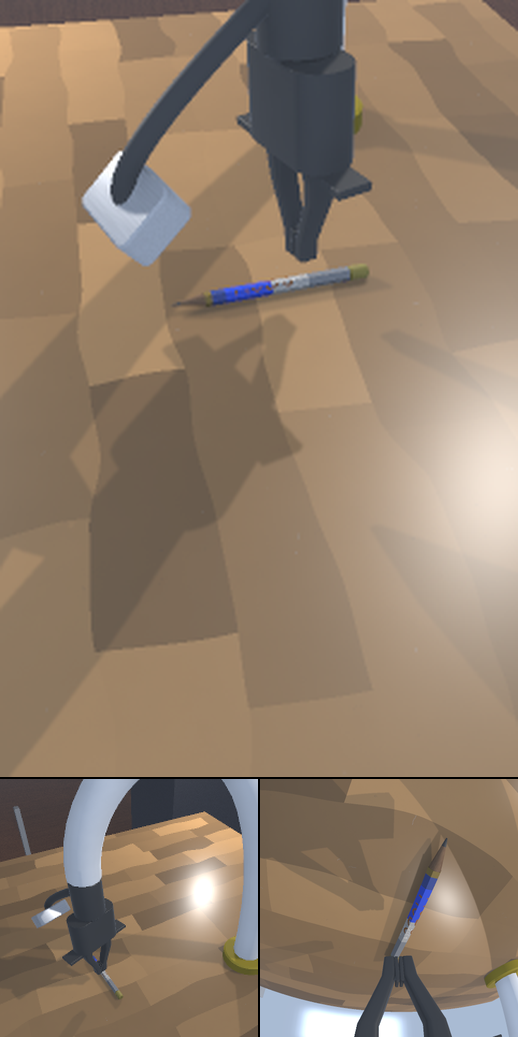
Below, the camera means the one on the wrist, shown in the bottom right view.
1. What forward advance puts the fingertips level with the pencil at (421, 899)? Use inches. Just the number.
1.0
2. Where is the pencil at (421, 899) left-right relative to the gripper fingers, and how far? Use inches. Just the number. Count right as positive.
+0.6
